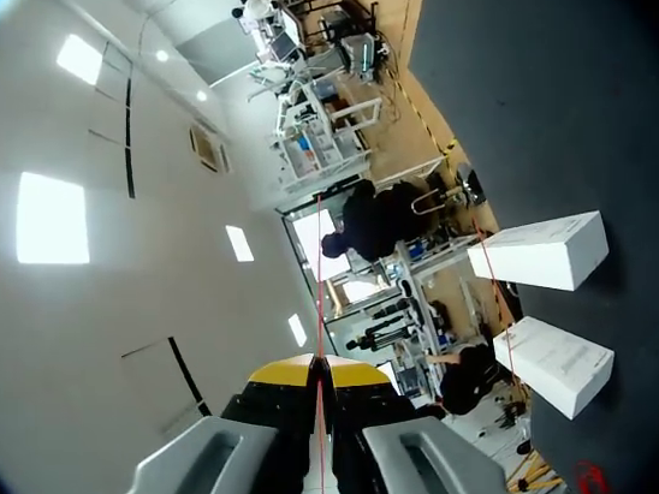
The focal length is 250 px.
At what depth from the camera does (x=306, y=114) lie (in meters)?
4.736

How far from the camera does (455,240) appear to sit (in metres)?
2.259

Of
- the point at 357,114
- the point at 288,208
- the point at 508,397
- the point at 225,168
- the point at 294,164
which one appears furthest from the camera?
the point at 288,208

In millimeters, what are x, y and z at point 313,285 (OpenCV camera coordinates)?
(-422, 1006, 6577)

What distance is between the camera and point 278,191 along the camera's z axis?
16.017 ft

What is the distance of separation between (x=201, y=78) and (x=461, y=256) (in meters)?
6.085

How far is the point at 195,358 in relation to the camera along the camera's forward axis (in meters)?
1.831

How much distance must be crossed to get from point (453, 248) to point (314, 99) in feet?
7.578

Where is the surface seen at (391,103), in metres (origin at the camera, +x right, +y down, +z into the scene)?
(0.702, -1.590, 2.446)

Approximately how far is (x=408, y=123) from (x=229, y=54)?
4634 millimetres

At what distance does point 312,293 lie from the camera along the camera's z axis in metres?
6.571

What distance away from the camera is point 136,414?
3.171 ft

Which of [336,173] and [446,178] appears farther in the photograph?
[336,173]

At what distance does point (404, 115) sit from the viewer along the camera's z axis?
2.297m

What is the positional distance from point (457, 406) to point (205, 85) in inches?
264.48

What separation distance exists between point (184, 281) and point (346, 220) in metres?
1.672

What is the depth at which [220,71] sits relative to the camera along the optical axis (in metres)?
4.513

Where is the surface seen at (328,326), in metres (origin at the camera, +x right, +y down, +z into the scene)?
(-0.007, 1.955, 6.049)

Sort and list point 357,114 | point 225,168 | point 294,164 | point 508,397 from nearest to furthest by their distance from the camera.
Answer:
point 508,397 → point 357,114 → point 225,168 → point 294,164

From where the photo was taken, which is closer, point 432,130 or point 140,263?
point 140,263

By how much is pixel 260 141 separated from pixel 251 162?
19.60 inches

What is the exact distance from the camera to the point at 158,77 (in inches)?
93.78

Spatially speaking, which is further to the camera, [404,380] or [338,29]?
[404,380]
